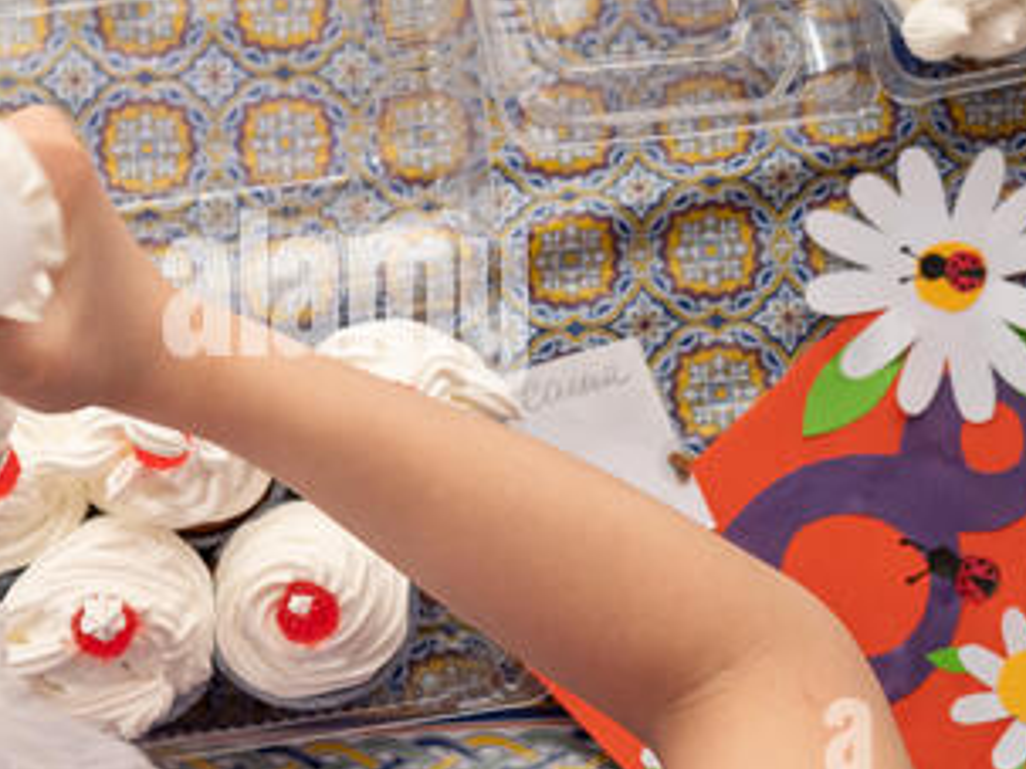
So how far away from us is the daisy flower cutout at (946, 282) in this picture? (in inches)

~30.4 in

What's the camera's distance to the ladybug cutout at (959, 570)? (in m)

~0.766 m

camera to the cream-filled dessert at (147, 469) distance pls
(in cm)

~70.8 cm

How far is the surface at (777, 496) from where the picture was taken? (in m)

~0.771 m

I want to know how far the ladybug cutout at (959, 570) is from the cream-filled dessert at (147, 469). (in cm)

~29.9 cm

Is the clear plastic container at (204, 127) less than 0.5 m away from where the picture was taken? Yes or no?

no

